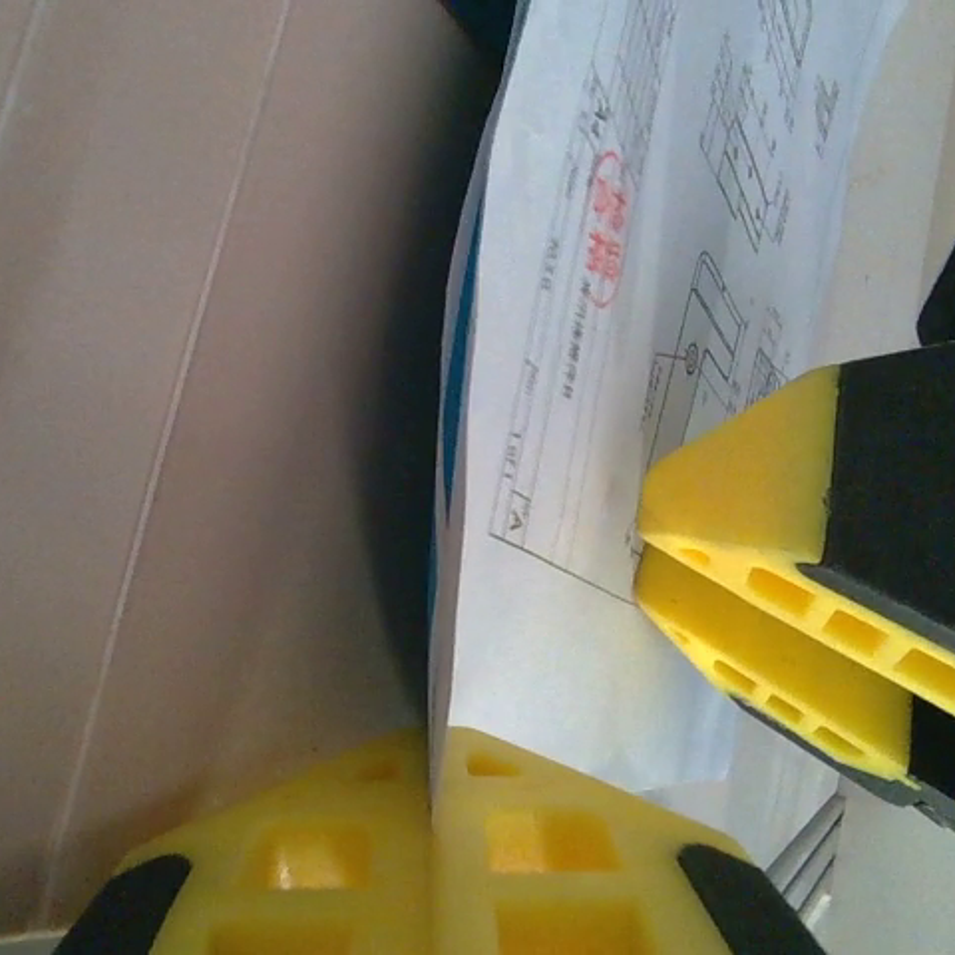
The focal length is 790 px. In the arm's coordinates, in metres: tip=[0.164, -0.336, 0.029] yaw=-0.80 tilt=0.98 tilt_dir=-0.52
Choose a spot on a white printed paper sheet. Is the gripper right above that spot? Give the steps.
White printed paper sheet: pixel (619, 299)
Going straight down, the gripper lands at: (342, 731)
Offset right in the image ≈ 0.066 m
Offset up in the image ≈ 0.055 m
Image right, in the arm's axes = (cos(yaw), sin(yaw)) = (cos(-0.80), sin(-0.80)) = (0.697, -0.717)
Image up, in the arm's axes = (-sin(yaw), cos(yaw)) = (0.717, 0.697)
Move = offset right · image right + offset up · image up = 0.066 · (0.697, -0.717) + 0.055 · (0.717, 0.697) = (0.085, -0.009) m
Goal = tip + move = (0.164, -0.336) + (0.085, -0.009) = (0.249, -0.345) m
Distance to move = √(0.085² + (-0.009)²) = 0.085 m
Lined up (within 0.02 m)? 0.085 ≥ 0.02, so no
